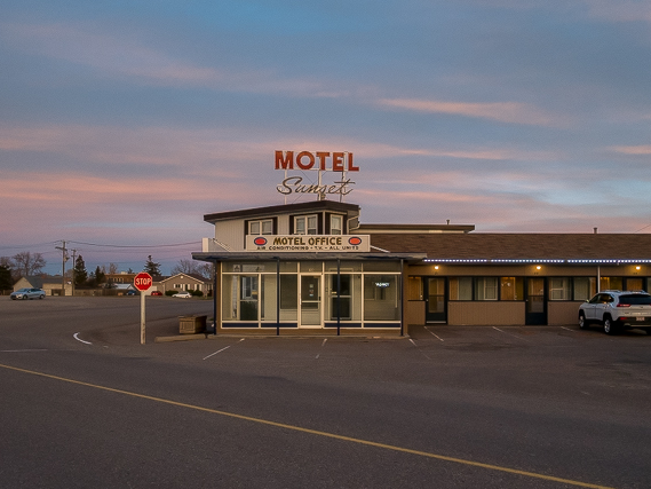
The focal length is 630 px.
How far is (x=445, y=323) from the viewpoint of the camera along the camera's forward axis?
30375mm

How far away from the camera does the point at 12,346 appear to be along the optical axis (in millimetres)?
21729

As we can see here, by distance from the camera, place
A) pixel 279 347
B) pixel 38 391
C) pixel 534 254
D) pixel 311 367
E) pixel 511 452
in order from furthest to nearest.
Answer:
pixel 534 254 > pixel 279 347 > pixel 311 367 > pixel 38 391 > pixel 511 452

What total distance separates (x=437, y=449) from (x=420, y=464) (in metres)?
0.73

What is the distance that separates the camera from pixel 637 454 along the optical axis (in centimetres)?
766

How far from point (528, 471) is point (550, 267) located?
24.9 meters

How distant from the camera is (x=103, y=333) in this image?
2868 centimetres

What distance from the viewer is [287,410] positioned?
1021cm

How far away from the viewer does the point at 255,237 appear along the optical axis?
26024 mm

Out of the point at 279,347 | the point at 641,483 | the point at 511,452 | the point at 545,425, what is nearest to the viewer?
the point at 641,483

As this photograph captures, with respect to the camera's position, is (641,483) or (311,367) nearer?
(641,483)

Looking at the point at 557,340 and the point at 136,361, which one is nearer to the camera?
the point at 136,361

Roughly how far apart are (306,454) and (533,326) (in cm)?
2401

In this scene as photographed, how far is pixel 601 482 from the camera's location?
646cm

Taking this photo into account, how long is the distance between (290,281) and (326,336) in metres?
2.87

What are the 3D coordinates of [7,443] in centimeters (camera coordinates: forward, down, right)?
(788, 247, -394)

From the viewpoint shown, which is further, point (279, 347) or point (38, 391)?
point (279, 347)

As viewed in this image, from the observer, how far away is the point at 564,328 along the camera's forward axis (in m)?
28.7

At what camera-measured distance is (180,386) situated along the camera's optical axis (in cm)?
1268

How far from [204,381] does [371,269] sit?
13396 millimetres

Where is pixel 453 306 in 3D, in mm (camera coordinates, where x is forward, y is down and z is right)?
(30357, 2970, 6156)

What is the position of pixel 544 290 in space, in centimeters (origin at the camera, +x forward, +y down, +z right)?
(3045, 221, 1054)

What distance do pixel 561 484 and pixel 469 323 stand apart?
24.4 m
